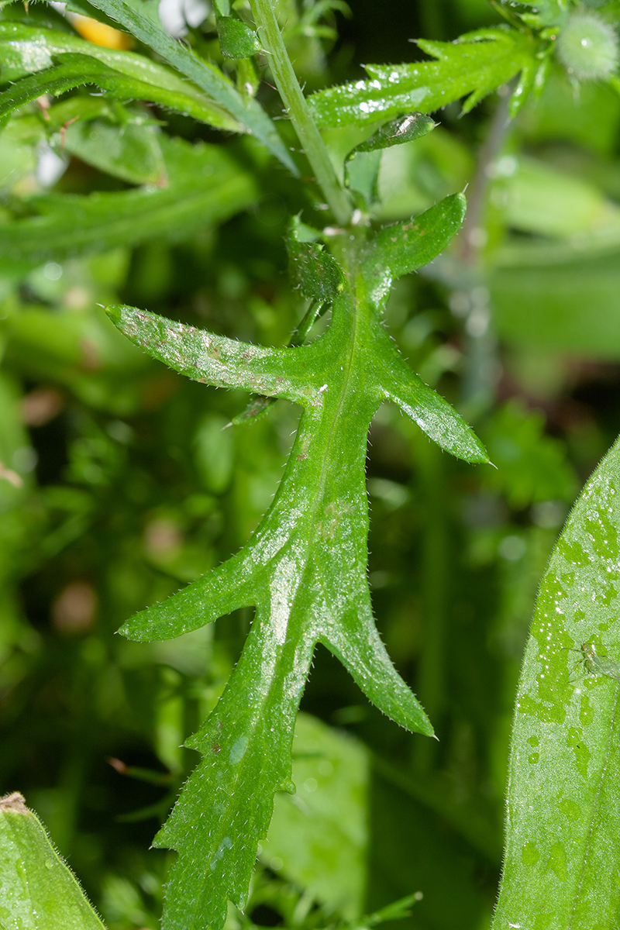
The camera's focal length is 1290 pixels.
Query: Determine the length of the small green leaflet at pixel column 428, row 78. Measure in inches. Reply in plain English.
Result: Maybe 1.2 inches.
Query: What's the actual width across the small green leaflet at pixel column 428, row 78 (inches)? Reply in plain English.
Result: 0.4 inches wide.
